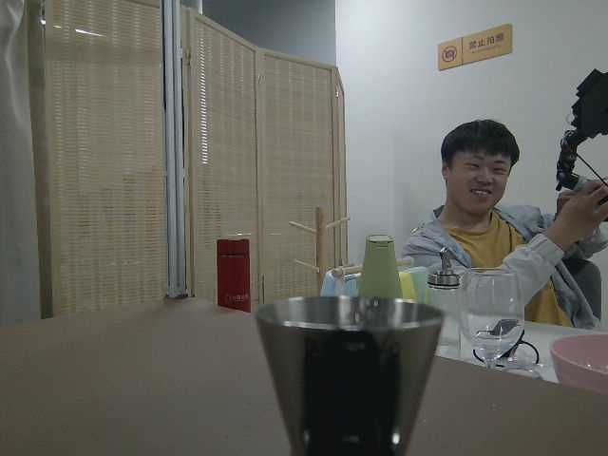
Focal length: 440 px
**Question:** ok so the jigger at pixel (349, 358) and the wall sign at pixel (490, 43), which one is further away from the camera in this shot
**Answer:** wall sign

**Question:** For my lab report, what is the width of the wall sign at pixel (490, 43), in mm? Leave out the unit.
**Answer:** 147

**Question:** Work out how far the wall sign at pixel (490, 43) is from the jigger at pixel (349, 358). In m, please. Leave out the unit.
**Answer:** 2.504

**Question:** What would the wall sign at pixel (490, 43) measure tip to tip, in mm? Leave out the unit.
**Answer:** 385

